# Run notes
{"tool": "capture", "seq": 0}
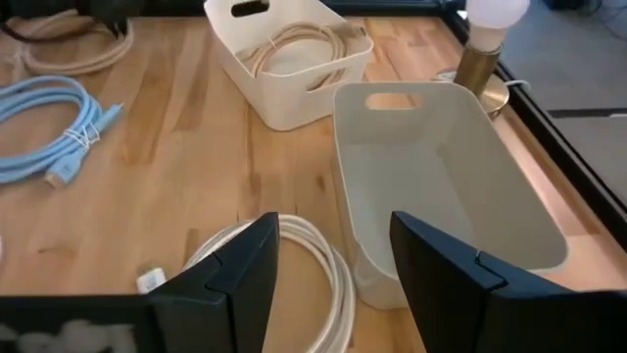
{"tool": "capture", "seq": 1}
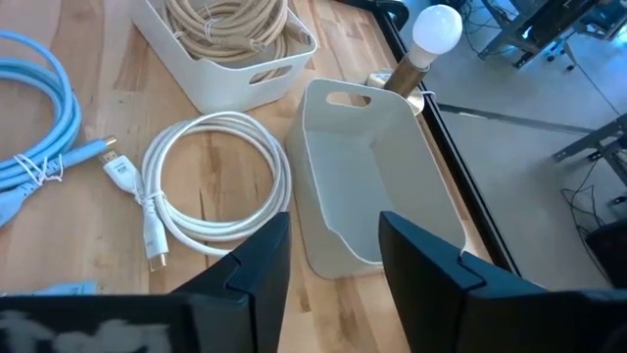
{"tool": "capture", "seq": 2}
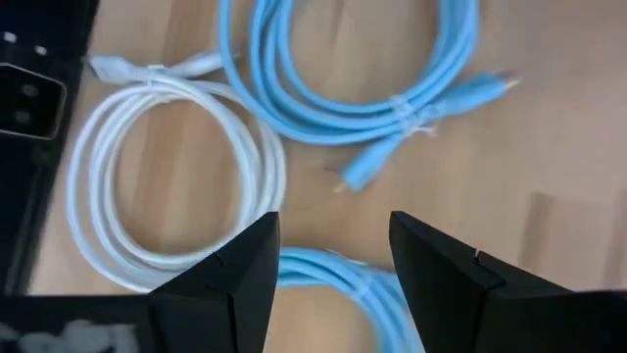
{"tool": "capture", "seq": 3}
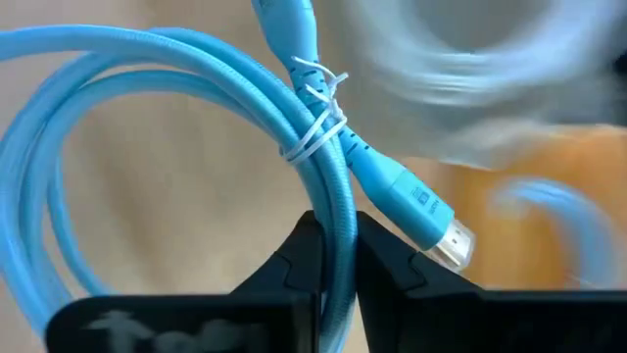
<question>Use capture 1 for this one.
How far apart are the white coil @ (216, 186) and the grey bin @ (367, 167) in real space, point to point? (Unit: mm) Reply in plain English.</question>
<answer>A string stretched from the white coil @ (216, 186) to the grey bin @ (367, 167) would measure 193 millimeters.</answer>
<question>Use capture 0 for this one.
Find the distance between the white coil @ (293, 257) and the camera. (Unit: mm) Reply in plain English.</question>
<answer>Measured from the camera, the white coil @ (293, 257) is 275 millimeters away.</answer>
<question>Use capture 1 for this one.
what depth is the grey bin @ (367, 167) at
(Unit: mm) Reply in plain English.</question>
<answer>From the lens, the grey bin @ (367, 167) is about 409 millimeters away.</answer>
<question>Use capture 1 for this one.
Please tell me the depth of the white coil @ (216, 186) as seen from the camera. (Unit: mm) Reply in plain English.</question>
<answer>The distance from the camera to the white coil @ (216, 186) is 310 millimeters.</answer>
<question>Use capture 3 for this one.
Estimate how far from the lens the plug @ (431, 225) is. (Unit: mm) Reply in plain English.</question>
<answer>Looking through the camera, the plug @ (431, 225) is about 89 millimeters away.</answer>
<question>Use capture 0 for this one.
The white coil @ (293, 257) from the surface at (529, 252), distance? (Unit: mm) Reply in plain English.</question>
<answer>The distance separating the white coil @ (293, 257) and the surface at (529, 252) is roughly 183 millimeters.</answer>
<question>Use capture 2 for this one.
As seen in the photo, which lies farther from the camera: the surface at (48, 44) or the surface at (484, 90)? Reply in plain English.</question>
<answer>Comparing the surface at (484, 90) and the surface at (48, 44), the more distant object is the surface at (48, 44).</answer>
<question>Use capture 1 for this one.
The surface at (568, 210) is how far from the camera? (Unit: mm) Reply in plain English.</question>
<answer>From the lens, the surface at (568, 210) is about 2285 millimeters away.</answer>
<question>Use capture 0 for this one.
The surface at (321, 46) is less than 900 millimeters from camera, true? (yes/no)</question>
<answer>yes</answer>
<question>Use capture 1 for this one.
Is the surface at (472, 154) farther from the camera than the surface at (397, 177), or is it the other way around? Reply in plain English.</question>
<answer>Between the surface at (397, 177) and the surface at (472, 154), the one that lies farther from the camera is the surface at (472, 154).</answer>
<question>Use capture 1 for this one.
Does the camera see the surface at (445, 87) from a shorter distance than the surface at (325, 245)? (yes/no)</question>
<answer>no</answer>
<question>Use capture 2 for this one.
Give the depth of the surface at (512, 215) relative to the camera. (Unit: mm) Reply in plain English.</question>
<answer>The z-distance from the camera to the surface at (512, 215) is 176 millimeters.</answer>
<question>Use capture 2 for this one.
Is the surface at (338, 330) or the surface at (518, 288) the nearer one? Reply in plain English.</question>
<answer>From the camera's viewpoint, the closer of the surface at (338, 330) and the surface at (518, 288) is the surface at (518, 288).</answer>
